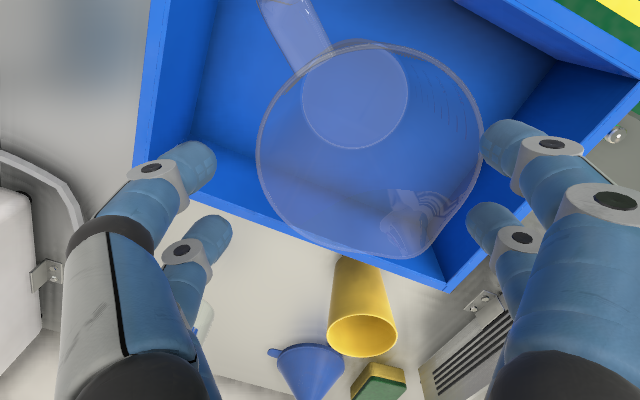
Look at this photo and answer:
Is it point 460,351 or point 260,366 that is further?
point 260,366

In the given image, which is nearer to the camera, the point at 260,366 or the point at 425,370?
the point at 425,370

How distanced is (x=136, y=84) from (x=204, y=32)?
0.318 feet

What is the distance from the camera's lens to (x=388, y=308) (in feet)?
1.08

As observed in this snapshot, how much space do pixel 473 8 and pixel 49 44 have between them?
0.36 m

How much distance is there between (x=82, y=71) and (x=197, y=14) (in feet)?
0.50

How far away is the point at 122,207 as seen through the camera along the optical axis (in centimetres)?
8.4

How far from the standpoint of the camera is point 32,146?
336 mm

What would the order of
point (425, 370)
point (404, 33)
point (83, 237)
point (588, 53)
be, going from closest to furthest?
1. point (83, 237)
2. point (588, 53)
3. point (404, 33)
4. point (425, 370)

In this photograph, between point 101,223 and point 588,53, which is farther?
point 588,53

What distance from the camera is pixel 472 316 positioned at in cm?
44.8

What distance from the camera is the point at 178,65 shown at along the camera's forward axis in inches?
8.89

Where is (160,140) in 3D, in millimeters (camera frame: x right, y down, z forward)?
(-127, -47, 247)

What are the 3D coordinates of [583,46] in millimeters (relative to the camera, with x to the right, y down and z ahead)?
(156, -91, 183)

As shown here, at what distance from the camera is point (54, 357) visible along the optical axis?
508mm

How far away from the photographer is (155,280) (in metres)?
0.06

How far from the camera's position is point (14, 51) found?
28.5 centimetres

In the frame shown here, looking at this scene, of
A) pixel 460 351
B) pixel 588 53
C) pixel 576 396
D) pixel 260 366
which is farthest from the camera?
pixel 260 366

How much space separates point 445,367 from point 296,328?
0.748ft

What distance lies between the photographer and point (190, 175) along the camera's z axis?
4.51 inches

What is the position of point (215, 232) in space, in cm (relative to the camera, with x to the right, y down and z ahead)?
(-4.6, 1.4, 13.8)

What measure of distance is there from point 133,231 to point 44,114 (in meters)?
0.34

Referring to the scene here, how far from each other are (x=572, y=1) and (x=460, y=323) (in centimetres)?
102.1
